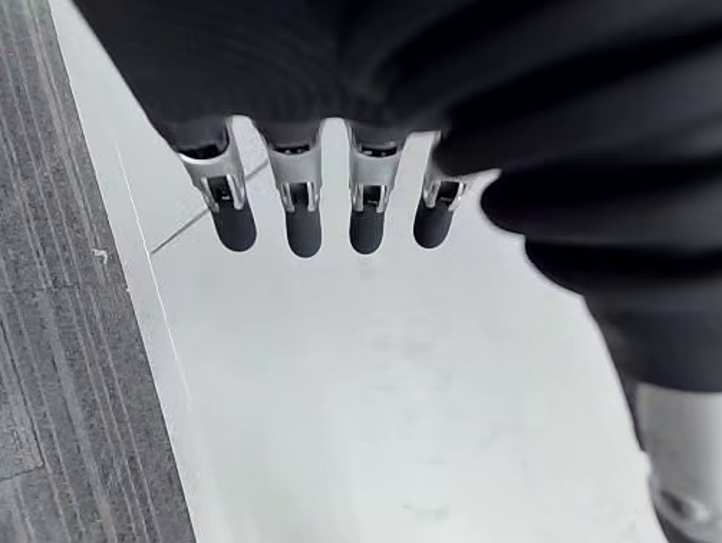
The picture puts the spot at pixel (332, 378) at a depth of 0.37 m.
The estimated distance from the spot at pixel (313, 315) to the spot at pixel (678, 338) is 0.33 m.
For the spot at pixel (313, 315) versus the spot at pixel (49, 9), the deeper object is the spot at pixel (49, 9).
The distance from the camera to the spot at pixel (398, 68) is 0.06 m.
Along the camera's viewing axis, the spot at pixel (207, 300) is 0.50 m out.
